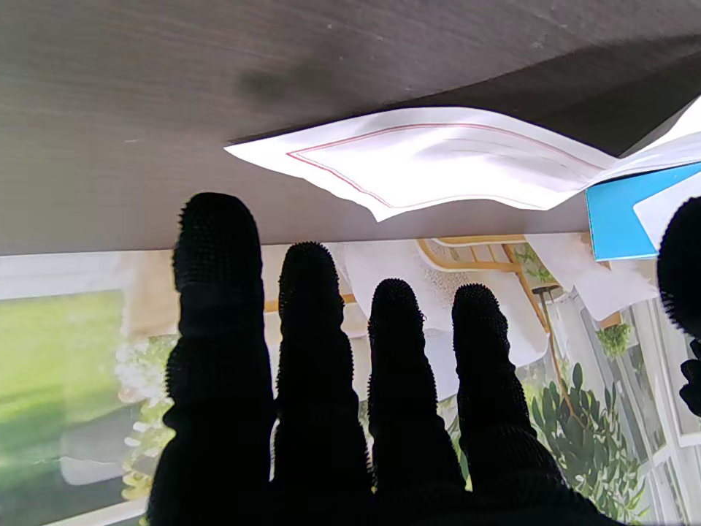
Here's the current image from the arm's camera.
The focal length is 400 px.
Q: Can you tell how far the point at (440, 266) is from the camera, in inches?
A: Approx. 22.6 inches.
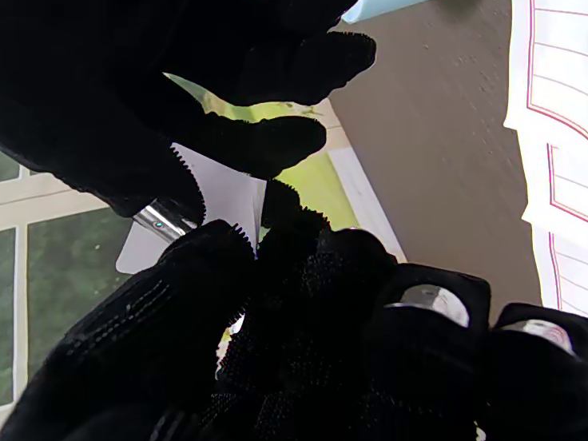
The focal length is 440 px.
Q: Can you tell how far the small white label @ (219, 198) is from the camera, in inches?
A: Approx. 6.5 inches.
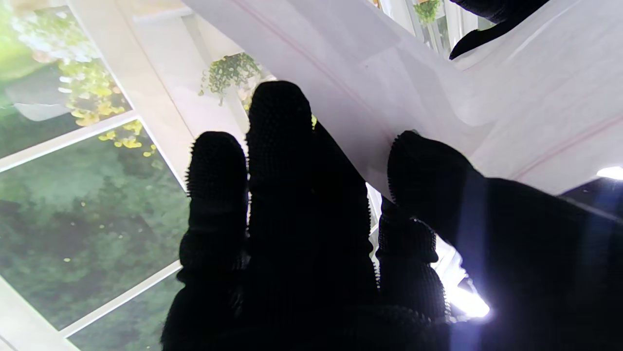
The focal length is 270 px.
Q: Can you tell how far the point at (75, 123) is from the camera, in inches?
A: Approx. 12.3 inches.
